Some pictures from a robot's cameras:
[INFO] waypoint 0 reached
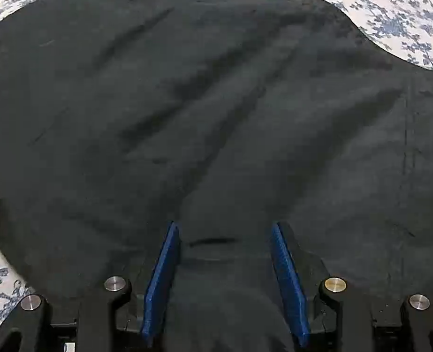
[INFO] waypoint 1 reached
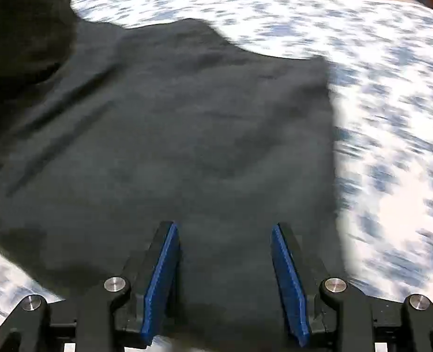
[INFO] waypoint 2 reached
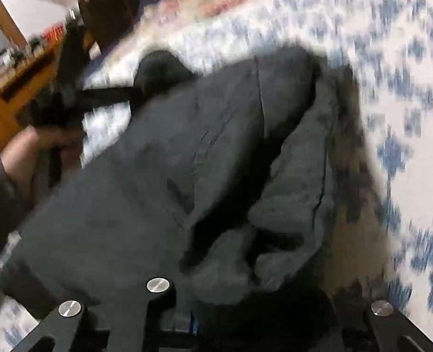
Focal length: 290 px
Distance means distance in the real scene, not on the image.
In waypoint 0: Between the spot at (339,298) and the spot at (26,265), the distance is 5.9 inches.
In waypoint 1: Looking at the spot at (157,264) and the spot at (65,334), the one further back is the spot at (157,264).
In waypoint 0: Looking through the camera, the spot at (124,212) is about 5.7 inches away.
